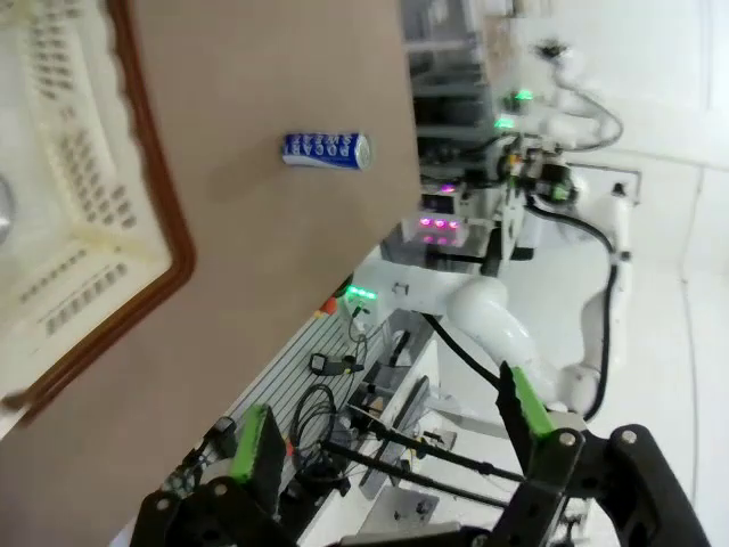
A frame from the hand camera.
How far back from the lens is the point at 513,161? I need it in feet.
around 8.6 ft
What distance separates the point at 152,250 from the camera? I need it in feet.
around 0.8 ft
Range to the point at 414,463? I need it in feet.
around 5.0 ft
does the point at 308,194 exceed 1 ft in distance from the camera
yes
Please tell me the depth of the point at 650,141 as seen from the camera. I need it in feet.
around 10.8 ft
